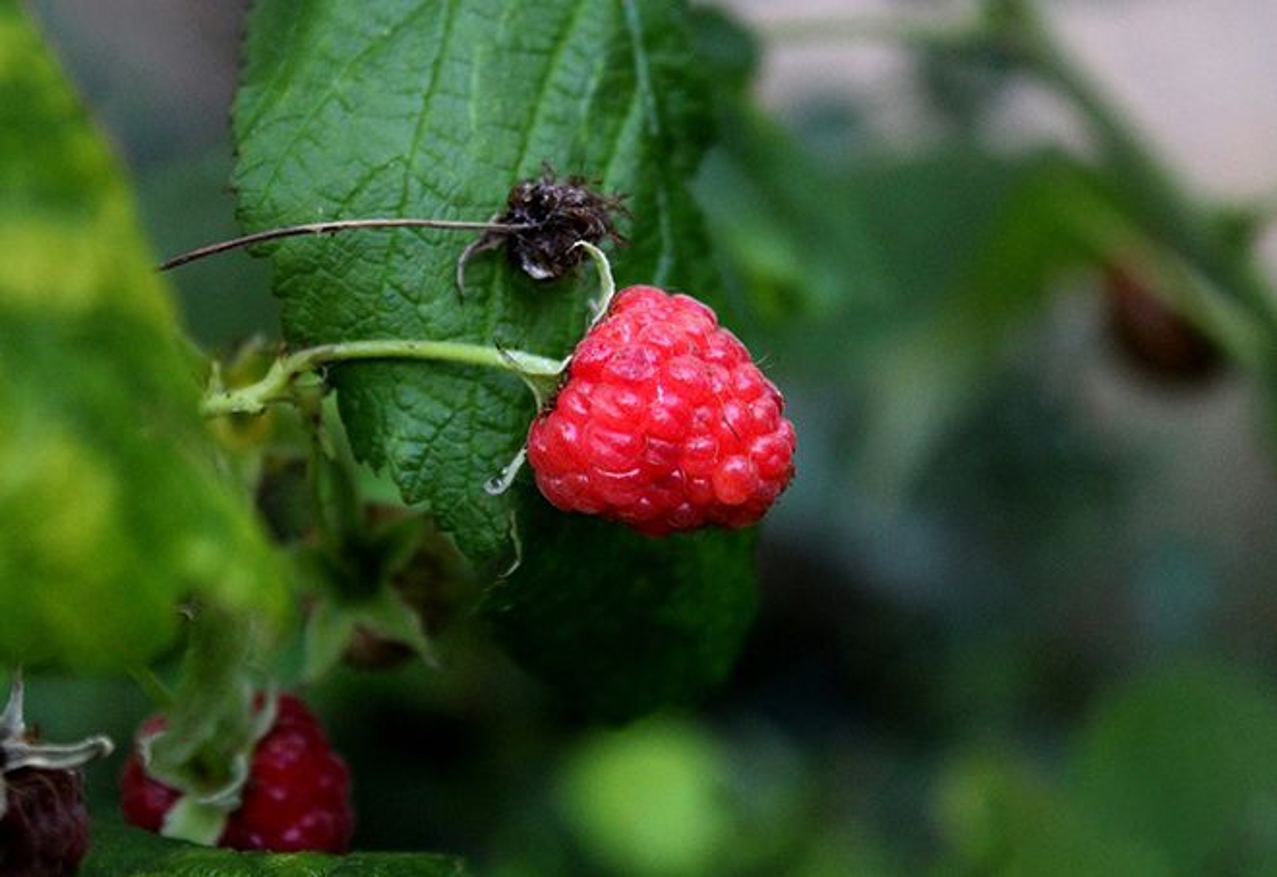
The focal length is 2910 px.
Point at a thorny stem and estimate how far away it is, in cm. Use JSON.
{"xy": [333, 229], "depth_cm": 20.8}
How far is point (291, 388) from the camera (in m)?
0.21
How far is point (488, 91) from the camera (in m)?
0.22
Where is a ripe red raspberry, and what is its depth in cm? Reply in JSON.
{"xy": [662, 423], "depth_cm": 20.2}
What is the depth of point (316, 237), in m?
0.21
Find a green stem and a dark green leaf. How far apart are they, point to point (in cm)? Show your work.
Green stem: at (368, 351), depth ≈ 20.7 cm
Dark green leaf: at (623, 610), depth ≈ 22.8 cm
Gap across the image ≈ 2.7 cm
Depth gap = 22.8 - 20.7 = 2.1 cm
Straight-line distance = √(gap across the image² + depth gap²) = √(2.7² + 2.1²) = 3.4 cm
